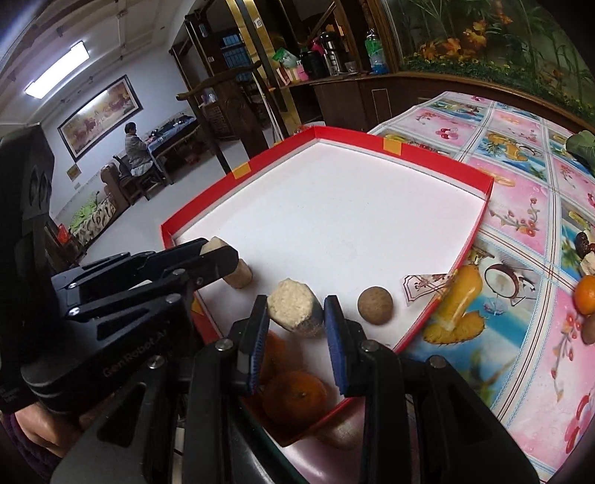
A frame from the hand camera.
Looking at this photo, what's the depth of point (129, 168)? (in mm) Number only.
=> 2893
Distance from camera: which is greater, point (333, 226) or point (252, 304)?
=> point (333, 226)
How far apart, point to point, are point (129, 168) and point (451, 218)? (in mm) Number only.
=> 4149
